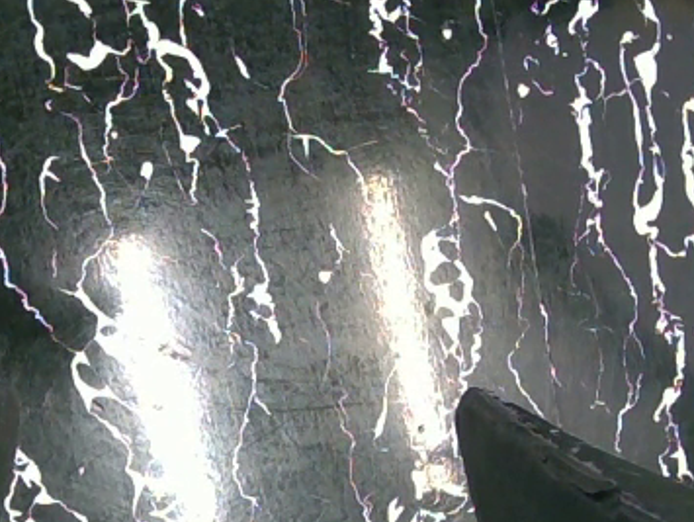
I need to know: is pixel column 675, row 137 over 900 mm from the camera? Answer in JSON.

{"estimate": false}

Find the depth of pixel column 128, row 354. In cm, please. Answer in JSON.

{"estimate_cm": 29.8}

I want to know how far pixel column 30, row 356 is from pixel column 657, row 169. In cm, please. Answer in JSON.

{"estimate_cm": 33.0}

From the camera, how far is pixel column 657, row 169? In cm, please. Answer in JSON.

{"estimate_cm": 42.6}

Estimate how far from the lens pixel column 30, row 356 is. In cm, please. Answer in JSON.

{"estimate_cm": 28.0}

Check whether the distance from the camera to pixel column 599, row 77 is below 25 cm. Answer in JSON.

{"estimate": false}

